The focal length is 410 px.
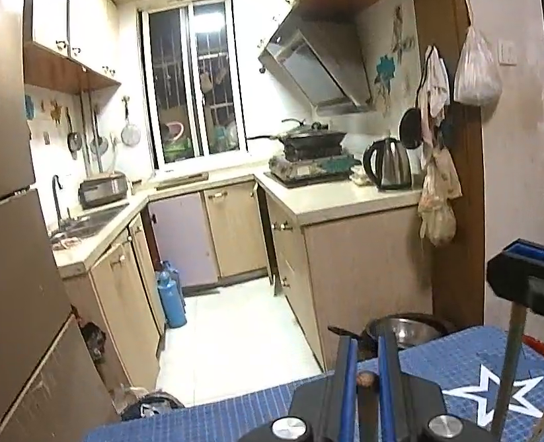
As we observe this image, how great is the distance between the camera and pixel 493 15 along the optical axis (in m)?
1.080

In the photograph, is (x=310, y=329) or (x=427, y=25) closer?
(x=427, y=25)

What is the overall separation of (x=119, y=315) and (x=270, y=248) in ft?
4.460

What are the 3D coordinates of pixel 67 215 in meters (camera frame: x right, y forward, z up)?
(-1.208, 2.164, 0.051)

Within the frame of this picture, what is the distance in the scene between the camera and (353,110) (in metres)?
2.105

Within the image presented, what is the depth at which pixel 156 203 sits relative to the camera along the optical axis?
2764 millimetres

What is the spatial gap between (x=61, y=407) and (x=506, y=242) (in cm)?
144.8

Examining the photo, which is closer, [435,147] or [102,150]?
[435,147]

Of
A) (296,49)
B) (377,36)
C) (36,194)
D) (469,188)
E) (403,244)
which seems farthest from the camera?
(296,49)

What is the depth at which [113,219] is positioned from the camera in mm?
2083

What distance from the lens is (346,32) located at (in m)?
1.913

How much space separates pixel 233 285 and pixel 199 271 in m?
0.281

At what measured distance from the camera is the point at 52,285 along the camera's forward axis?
91.2 cm

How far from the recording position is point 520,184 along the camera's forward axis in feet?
4.019

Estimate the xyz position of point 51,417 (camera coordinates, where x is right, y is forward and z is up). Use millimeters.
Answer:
(-501, 704, -391)

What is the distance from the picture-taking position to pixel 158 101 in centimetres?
313.8

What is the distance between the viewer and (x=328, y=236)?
1461 millimetres

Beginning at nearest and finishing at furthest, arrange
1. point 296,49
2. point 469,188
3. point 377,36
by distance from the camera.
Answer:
point 469,188
point 377,36
point 296,49

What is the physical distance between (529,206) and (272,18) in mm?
1748

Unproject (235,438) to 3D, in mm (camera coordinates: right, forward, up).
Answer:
(-65, 514, -300)

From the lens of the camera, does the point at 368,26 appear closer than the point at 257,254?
Yes

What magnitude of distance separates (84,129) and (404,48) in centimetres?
241.2

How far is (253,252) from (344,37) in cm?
160.5
